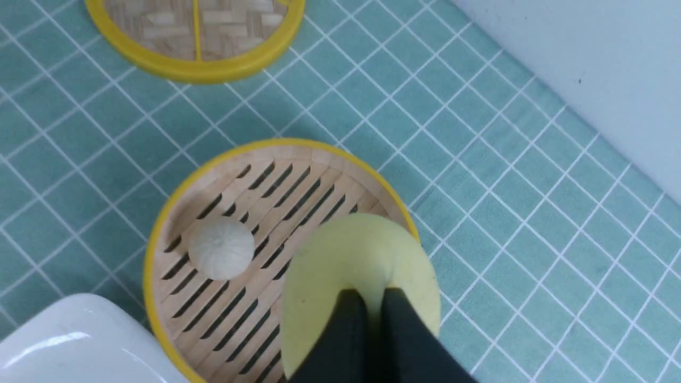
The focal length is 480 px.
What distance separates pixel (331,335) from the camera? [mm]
91 mm
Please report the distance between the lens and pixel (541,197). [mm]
525 mm
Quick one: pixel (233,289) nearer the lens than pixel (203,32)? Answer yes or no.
Yes
